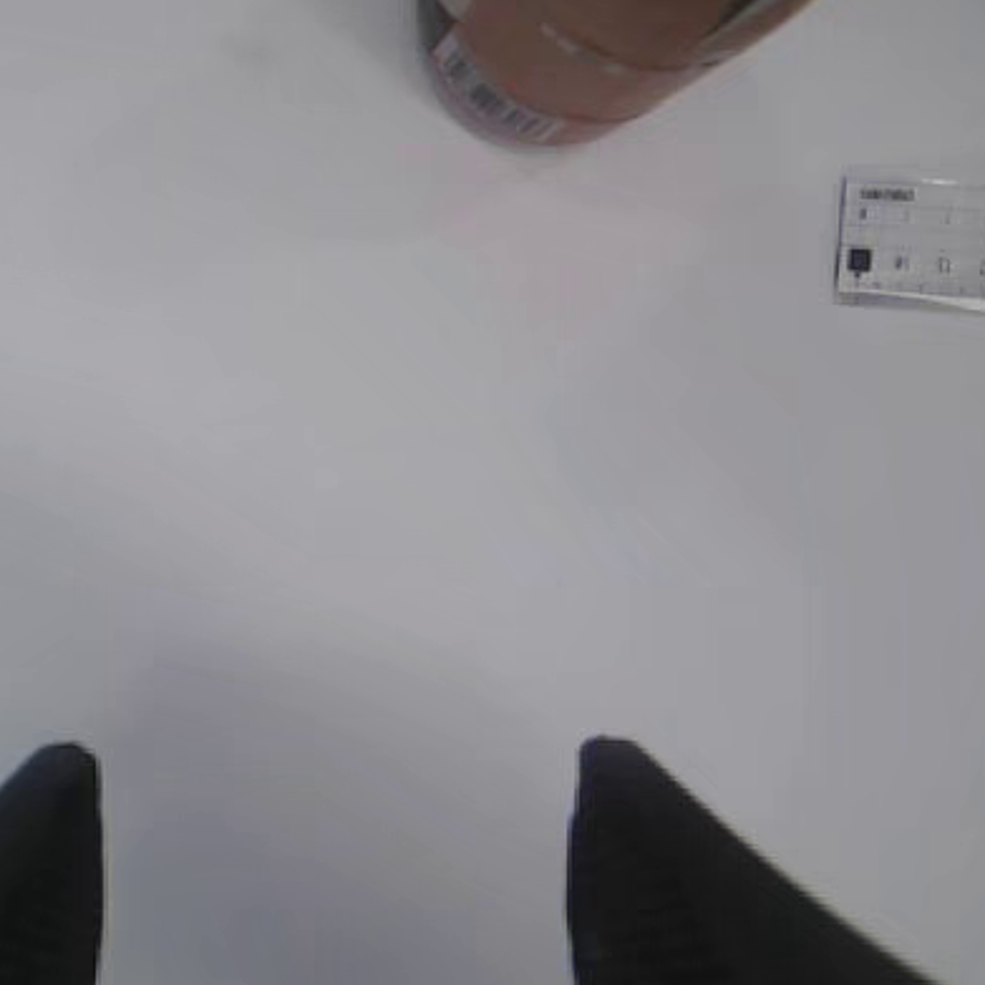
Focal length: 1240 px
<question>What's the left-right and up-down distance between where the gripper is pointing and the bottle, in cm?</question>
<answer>3.6 cm to the right, then 7.1 cm up.</answer>
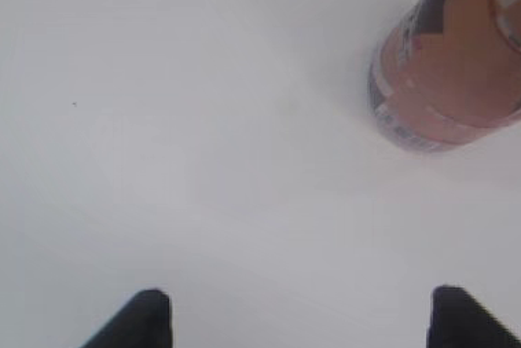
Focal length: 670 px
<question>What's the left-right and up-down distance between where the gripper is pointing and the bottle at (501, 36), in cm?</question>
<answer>5.7 cm to the right, then 3.6 cm up.</answer>
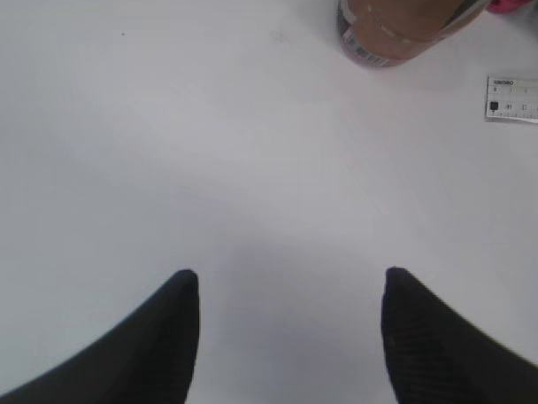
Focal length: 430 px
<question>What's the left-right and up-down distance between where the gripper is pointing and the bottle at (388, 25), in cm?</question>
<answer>4.6 cm to the right, then 6.9 cm up.</answer>
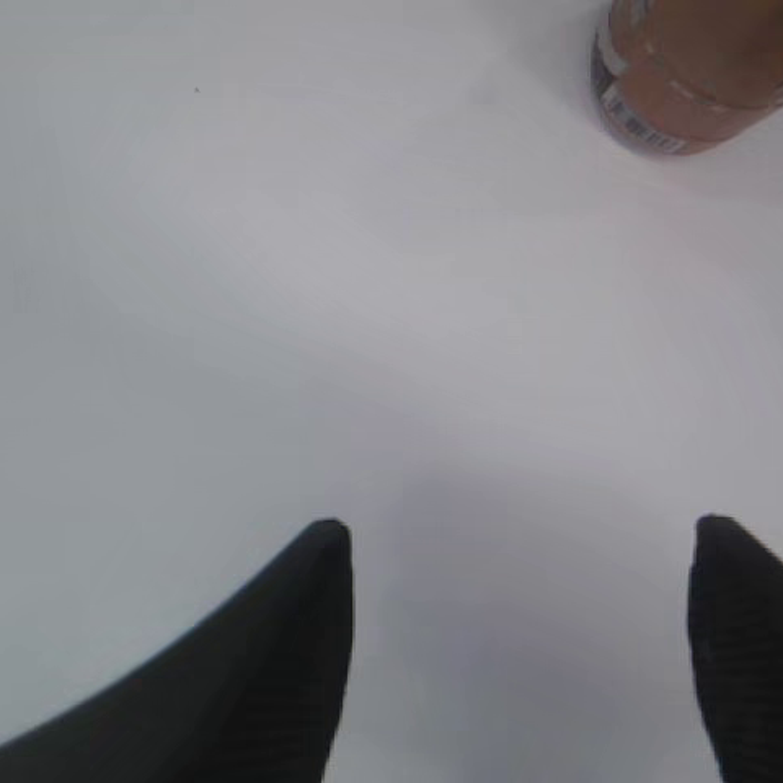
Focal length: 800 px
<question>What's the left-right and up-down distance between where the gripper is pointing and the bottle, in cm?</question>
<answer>4.3 cm to the right, then 6.9 cm up.</answer>
